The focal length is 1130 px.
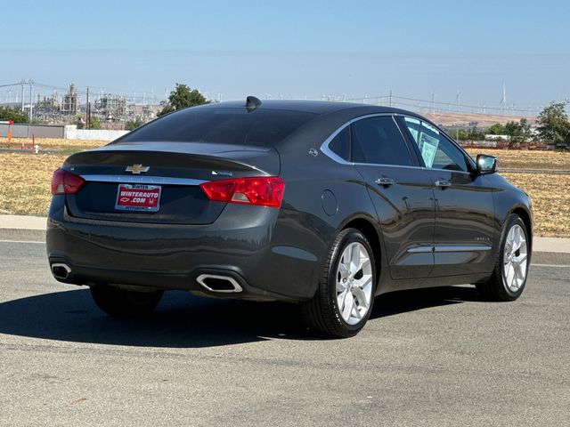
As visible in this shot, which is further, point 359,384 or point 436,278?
point 436,278

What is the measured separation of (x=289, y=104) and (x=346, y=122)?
21.3 inches

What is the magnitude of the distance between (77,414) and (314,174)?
8.79ft

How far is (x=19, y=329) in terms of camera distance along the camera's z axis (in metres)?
7.88

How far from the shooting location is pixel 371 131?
27.9 feet

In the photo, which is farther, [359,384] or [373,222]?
[373,222]

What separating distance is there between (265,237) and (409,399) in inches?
62.1

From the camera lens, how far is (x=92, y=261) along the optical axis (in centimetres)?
730

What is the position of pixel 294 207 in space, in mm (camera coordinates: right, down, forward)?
(59, -37, 7203)

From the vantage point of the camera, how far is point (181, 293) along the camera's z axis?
10.2m

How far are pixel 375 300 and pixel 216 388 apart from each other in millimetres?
4175

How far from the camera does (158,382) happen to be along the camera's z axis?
6.17 metres

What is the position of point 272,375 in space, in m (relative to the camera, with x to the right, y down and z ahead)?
(-0.07, 0.93, 6.49)

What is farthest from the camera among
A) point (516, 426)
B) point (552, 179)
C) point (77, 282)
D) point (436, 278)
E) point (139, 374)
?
point (552, 179)

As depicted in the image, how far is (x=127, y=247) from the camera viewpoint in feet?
23.4

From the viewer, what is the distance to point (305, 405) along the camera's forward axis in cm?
573

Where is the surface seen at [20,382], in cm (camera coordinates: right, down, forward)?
(-143, 91, 609)

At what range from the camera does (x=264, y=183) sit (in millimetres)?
7051

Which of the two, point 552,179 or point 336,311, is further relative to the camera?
point 552,179

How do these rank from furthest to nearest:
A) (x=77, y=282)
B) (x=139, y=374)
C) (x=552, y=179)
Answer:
(x=552, y=179)
(x=77, y=282)
(x=139, y=374)

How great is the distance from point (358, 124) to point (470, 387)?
2.69 meters

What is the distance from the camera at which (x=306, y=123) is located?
793 cm

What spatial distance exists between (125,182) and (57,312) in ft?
6.34
